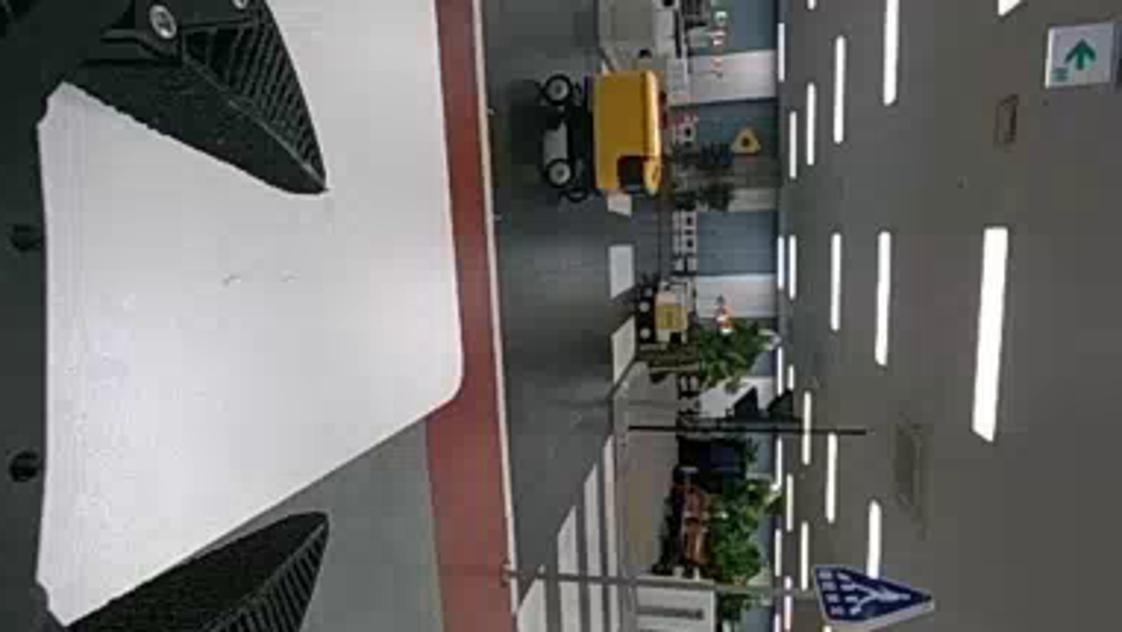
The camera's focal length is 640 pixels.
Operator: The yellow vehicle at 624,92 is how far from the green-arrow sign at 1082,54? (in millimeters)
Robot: It's about 2324 mm.
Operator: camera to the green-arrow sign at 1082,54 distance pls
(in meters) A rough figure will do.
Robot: I'd say 2.54 m.
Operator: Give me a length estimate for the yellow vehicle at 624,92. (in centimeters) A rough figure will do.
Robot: My estimate is 75 cm.
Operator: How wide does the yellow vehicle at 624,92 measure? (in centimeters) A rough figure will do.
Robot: It's about 41 cm across.
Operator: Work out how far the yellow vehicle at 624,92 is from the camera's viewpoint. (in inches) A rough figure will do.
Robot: The depth is 158 in.
